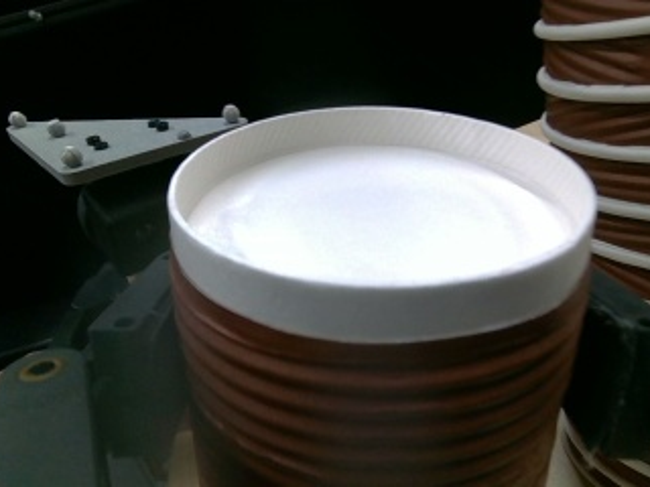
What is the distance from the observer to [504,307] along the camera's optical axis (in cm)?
5.6

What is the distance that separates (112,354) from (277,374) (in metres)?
0.028

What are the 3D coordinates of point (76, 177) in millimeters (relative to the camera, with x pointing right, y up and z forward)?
(-82, 22, 145)

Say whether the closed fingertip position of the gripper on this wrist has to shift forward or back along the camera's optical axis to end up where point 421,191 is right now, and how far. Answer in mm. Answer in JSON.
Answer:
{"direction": "back", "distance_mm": 30}

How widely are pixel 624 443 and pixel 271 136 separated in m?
0.084

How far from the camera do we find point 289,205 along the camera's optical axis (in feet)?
0.260

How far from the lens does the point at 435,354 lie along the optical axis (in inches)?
2.20

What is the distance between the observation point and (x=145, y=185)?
0.154m

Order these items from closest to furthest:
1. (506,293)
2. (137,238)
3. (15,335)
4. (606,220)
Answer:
(506,293) → (606,220) → (137,238) → (15,335)

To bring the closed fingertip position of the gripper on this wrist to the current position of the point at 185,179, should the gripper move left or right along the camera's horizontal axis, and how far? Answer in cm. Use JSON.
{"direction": "left", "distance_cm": 3.2}

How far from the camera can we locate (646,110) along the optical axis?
0.103m

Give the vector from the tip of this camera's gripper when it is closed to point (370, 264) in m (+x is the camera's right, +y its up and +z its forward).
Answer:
(-0.001, 0.003, -0.046)

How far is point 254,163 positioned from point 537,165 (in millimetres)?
55

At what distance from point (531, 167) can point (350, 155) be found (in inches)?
1.40

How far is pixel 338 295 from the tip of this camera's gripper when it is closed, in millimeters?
60

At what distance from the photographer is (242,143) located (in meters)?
0.088

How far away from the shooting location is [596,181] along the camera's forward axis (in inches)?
4.78

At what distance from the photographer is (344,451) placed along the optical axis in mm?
61

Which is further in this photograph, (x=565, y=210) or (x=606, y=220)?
(x=606, y=220)

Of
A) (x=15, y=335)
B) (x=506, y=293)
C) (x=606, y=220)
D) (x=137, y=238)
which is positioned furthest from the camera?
(x=15, y=335)

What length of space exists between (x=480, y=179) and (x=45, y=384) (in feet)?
0.264

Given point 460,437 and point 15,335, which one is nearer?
point 460,437

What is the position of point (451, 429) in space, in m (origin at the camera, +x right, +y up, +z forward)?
(0.017, -0.025, 0.060)

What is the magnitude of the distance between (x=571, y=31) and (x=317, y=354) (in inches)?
4.31

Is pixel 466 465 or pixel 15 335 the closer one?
pixel 466 465

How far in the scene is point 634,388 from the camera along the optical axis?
6.9cm

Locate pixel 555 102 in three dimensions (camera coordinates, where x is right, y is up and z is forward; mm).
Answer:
(69, 42, 131)
